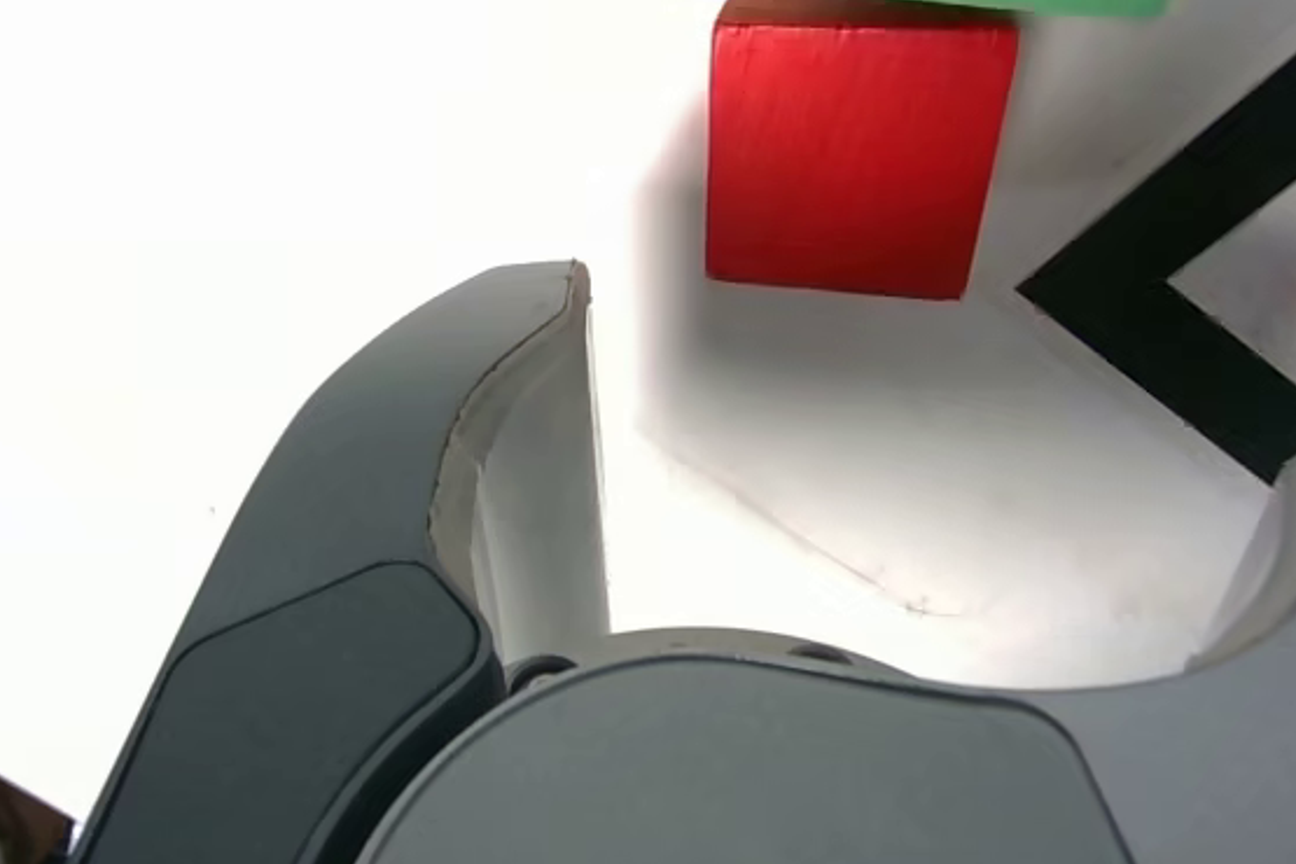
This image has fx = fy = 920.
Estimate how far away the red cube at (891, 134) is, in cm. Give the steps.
Physical span: about 4.0 cm
Endpoints: (707, 119), (998, 144)
Span in pixels = sqrt((998 - 707)^2 + (144 - 119)^2) = 292 px
Depth = focal length * physical span / span in pixels = 920 * 4.0 / 292 = 12.6 cm
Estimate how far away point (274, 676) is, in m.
0.067
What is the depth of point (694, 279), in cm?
19.2
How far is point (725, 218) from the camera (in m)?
0.140
